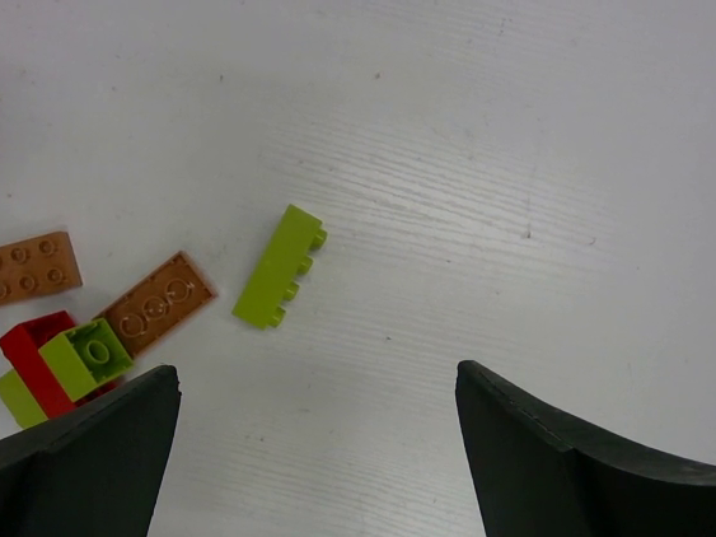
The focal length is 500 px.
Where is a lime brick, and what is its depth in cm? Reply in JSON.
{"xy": [84, 355], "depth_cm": 25.3}
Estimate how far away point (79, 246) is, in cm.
28.4
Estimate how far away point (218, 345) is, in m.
0.29
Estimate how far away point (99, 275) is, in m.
0.28
